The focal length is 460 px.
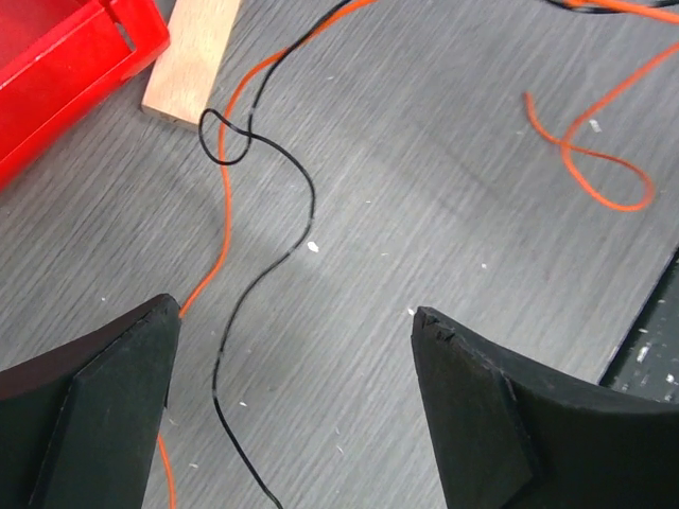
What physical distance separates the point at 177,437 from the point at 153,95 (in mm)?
148

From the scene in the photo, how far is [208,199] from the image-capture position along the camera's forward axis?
203mm

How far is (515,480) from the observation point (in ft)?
0.259

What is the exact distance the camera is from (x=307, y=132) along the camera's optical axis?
218 millimetres

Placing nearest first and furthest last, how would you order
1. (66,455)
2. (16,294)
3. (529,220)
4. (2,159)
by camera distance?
(66,455), (2,159), (16,294), (529,220)

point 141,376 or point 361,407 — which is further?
point 361,407

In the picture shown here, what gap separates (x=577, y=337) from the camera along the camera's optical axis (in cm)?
27.7

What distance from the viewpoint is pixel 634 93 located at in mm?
289

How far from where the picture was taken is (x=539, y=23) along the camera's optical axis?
26.4cm

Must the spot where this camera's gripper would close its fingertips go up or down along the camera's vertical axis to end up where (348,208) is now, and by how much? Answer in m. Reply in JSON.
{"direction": "up", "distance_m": 0.041}

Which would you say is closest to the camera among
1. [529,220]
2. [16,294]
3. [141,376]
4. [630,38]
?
[141,376]

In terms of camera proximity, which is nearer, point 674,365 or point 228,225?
point 228,225

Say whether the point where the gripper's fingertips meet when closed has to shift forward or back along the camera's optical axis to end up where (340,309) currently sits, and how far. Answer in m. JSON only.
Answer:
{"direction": "forward", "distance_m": 0.077}

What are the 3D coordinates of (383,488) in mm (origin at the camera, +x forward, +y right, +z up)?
(236, 22, -120)

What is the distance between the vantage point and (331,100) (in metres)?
0.222

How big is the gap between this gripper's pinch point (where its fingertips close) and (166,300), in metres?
0.040

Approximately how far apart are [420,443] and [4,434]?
0.218m

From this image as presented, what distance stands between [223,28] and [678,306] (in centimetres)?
31.2

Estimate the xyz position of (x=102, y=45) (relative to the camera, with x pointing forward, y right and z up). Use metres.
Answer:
(0.153, -0.083, 0.073)

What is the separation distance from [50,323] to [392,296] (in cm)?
15.7

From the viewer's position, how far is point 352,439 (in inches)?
9.03

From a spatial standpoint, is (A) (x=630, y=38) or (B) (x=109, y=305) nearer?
(B) (x=109, y=305)

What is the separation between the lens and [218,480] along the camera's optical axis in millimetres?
207

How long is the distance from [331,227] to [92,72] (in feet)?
0.391

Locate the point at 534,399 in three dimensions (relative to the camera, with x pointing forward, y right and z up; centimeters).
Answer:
(7.3, 3.0, -2.2)

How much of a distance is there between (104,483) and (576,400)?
8.8 centimetres

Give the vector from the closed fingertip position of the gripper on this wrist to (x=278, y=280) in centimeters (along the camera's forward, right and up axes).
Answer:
(6.6, -1.4, 0.7)
